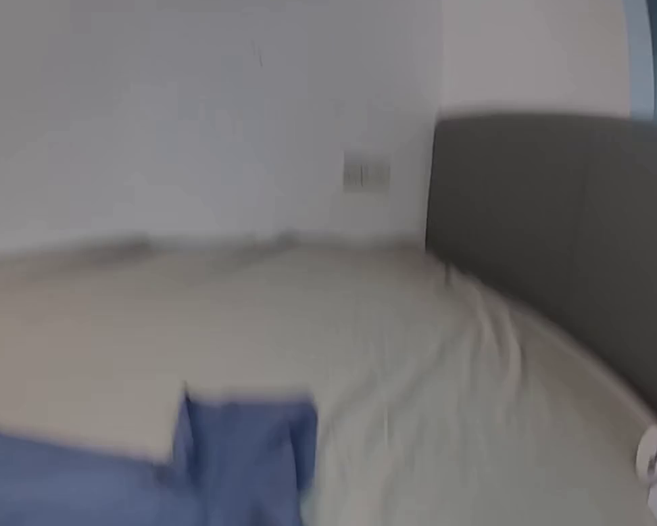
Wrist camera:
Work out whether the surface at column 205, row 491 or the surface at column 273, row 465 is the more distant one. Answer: The surface at column 273, row 465
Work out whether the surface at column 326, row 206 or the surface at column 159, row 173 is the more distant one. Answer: The surface at column 326, row 206
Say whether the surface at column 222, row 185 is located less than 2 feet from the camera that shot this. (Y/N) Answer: N
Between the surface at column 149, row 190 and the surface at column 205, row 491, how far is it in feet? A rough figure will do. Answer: 4 feet
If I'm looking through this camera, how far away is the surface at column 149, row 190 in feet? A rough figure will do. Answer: 4 feet
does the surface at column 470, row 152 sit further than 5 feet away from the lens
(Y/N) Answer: N
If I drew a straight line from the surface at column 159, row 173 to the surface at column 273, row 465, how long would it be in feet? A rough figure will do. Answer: 4 feet
